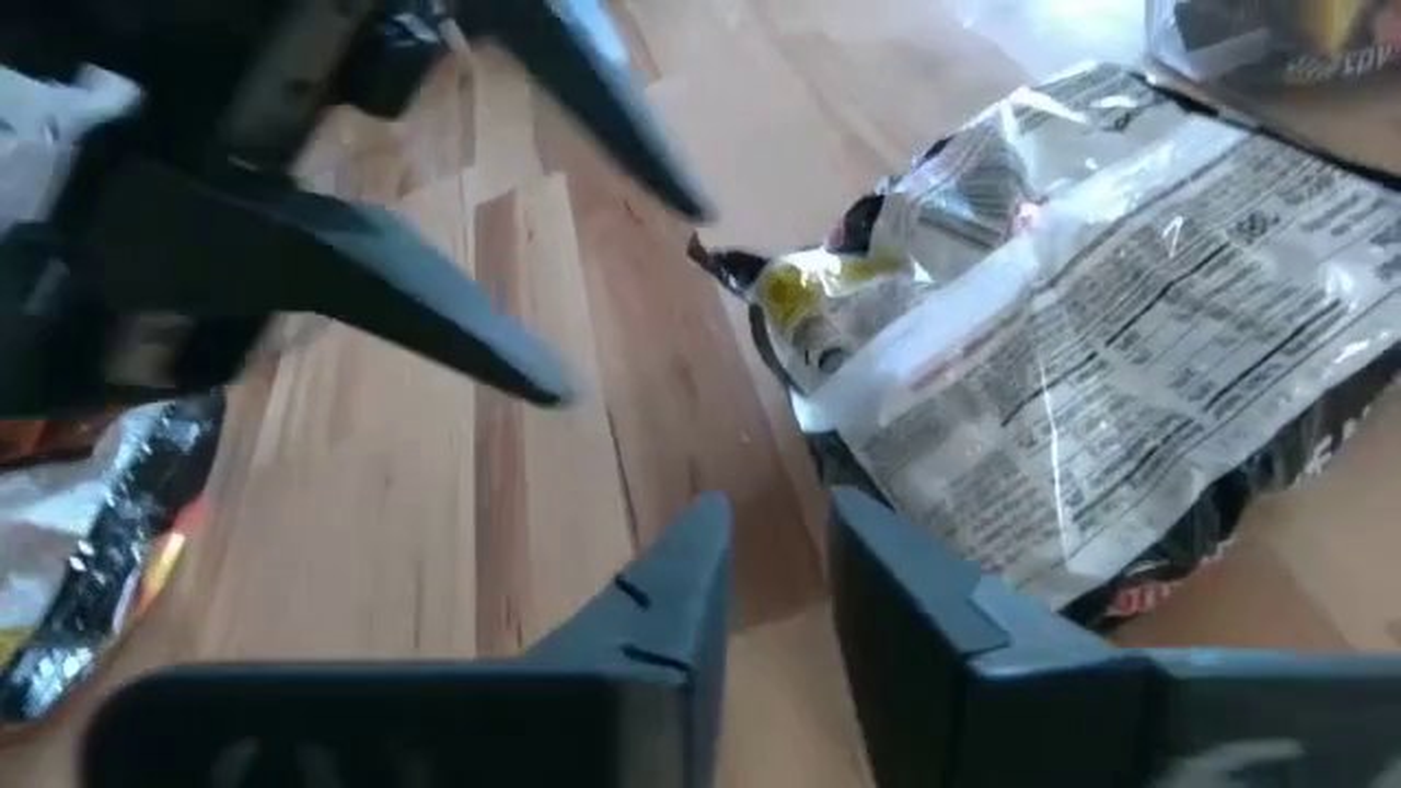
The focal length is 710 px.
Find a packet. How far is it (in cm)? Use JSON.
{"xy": [1130, 368], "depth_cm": 13.5}
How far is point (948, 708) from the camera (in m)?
0.062
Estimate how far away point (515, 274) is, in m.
0.274
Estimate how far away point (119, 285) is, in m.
0.124
